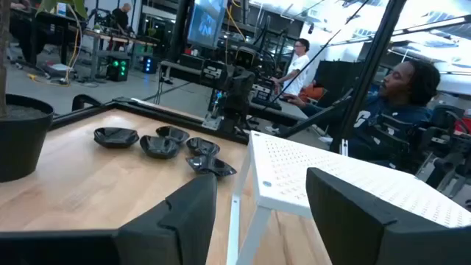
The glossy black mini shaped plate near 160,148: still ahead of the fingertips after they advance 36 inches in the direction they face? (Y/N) N
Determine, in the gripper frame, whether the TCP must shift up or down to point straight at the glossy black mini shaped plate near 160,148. down
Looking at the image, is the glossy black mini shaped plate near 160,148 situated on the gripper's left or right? left
